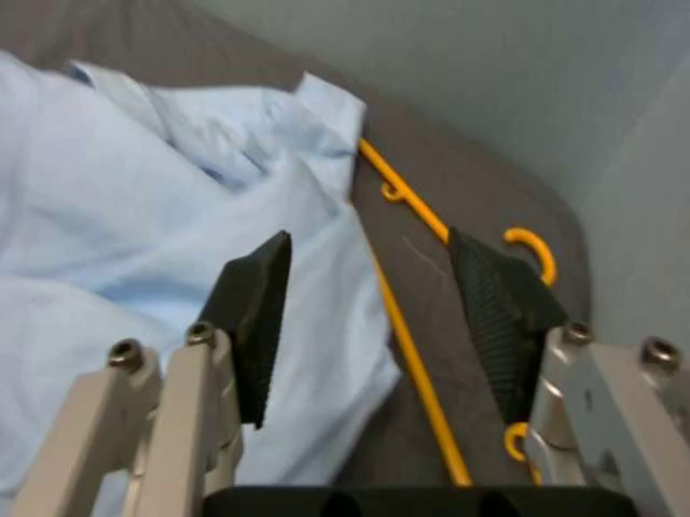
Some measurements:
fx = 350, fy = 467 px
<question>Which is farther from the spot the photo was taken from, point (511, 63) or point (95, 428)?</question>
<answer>Between point (95, 428) and point (511, 63), the one that lies farther from the camera is point (511, 63).</answer>
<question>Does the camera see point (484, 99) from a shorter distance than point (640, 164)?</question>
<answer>No.</answer>
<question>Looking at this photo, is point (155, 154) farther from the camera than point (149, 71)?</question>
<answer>No.</answer>
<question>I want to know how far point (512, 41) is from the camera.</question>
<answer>Measured from the camera, point (512, 41) is 45cm away.</answer>
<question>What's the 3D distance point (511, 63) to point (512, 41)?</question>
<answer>The straight-line distance between point (511, 63) and point (512, 41) is 2cm.</answer>
